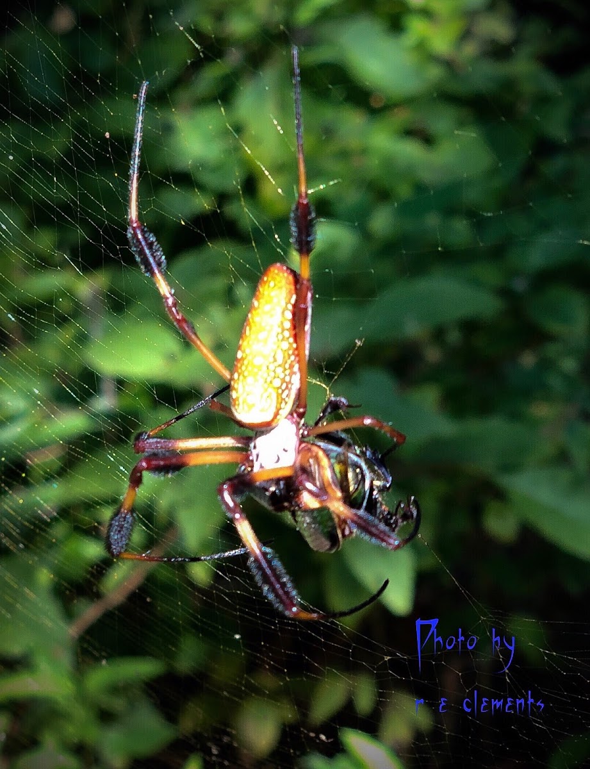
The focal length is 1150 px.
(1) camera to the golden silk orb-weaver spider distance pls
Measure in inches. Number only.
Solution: 7
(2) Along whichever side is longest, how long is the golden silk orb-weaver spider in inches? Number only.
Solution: 3
